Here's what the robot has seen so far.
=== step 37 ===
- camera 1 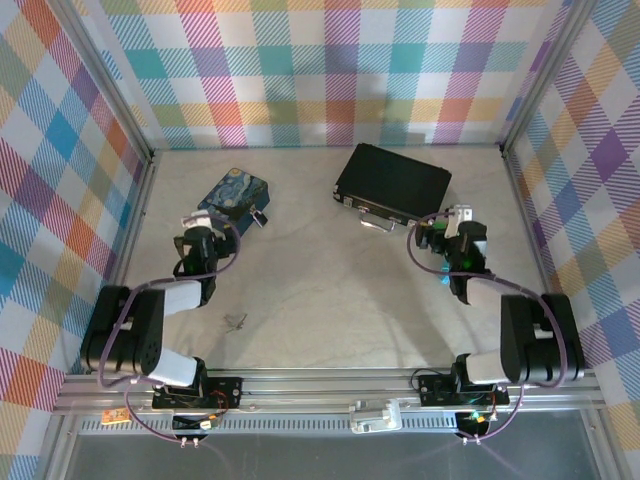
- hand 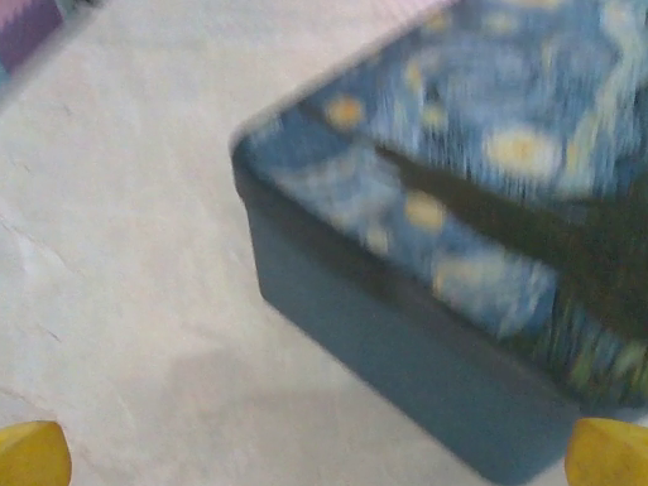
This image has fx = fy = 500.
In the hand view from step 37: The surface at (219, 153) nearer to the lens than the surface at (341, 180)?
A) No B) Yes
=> A)
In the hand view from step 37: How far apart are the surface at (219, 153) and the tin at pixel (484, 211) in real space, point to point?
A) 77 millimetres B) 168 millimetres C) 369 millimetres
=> B)
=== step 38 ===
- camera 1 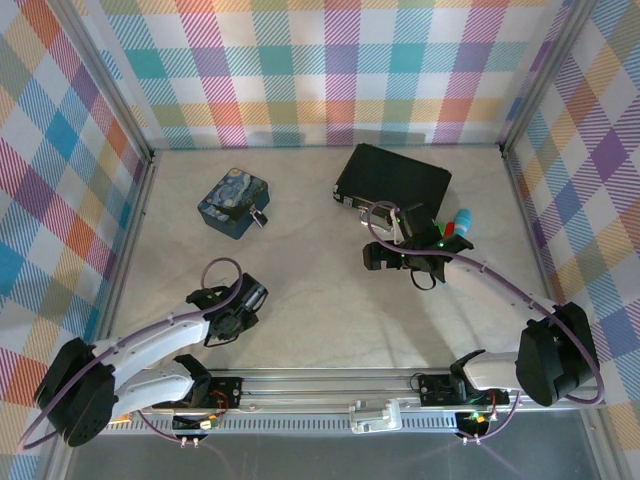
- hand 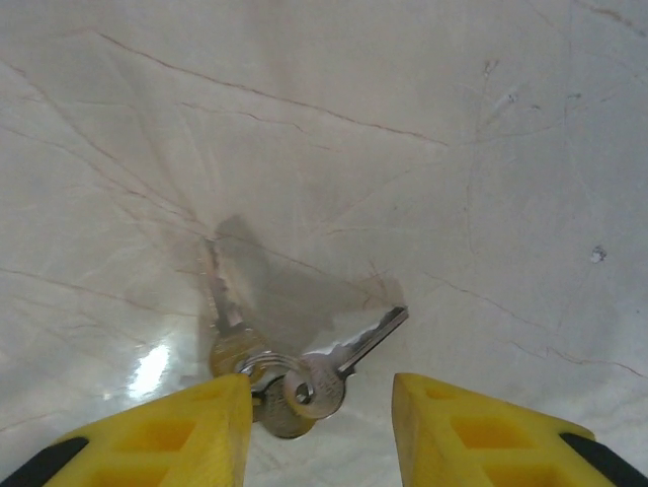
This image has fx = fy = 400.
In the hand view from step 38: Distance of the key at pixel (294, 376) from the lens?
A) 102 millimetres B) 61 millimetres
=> A)
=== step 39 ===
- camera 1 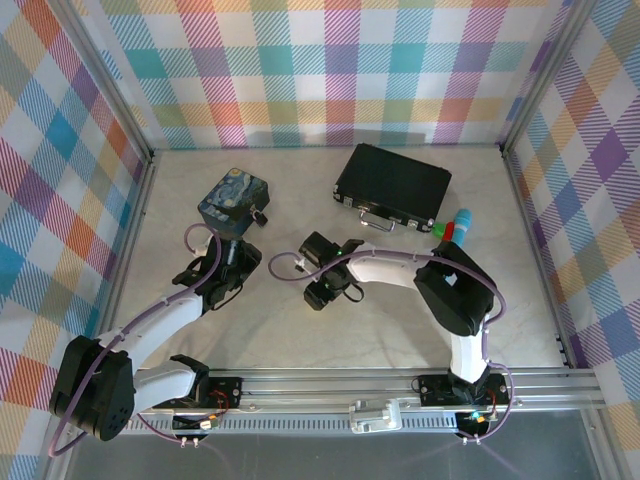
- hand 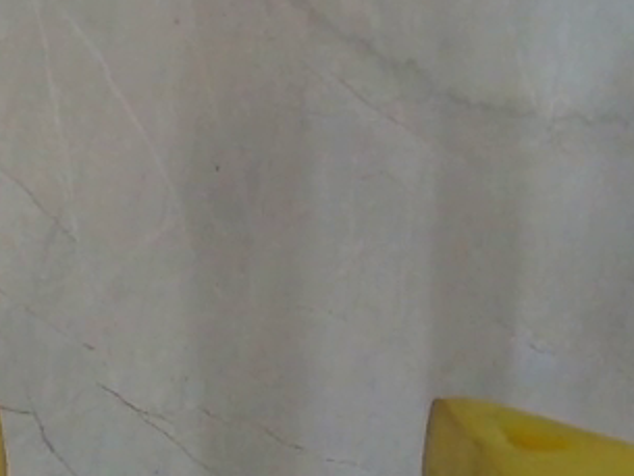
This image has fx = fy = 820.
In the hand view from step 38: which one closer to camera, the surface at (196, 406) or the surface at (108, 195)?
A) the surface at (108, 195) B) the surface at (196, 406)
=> B)
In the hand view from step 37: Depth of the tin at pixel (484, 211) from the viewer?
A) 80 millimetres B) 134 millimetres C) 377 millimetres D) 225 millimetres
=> B)
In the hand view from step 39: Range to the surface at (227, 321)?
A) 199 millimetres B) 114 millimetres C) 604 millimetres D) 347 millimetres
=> A)
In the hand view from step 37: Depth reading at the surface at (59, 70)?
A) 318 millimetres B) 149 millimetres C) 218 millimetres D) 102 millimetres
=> A)
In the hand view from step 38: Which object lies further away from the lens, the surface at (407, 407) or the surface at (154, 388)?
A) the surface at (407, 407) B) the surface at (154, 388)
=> B)
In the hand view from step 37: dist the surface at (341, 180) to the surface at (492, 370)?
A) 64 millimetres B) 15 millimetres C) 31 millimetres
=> A)
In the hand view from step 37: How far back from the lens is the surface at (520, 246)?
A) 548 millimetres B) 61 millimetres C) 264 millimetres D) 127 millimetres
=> D)
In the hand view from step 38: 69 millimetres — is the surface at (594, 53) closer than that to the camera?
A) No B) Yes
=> A)
